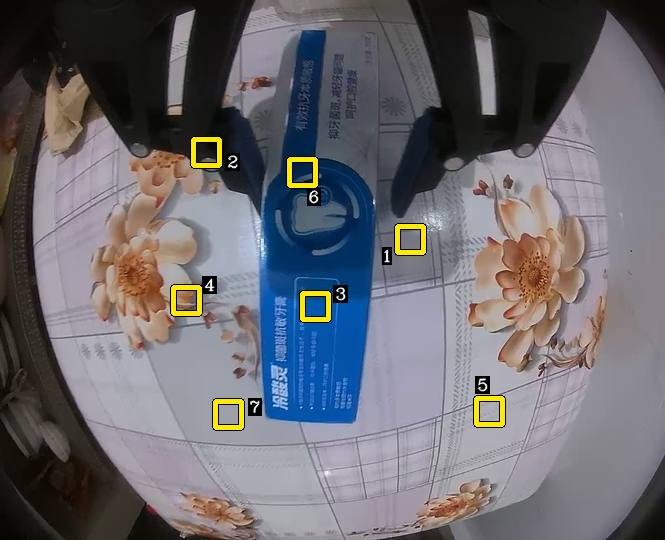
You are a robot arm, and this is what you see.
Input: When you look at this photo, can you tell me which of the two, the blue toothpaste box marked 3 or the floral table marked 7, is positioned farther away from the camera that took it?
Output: the floral table
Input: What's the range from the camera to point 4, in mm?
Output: 133 millimeters
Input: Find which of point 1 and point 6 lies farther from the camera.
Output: point 1
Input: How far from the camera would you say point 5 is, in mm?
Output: 147 millimeters
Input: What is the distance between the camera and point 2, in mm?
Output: 69 millimeters
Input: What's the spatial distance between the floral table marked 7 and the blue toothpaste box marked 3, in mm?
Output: 113 millimeters
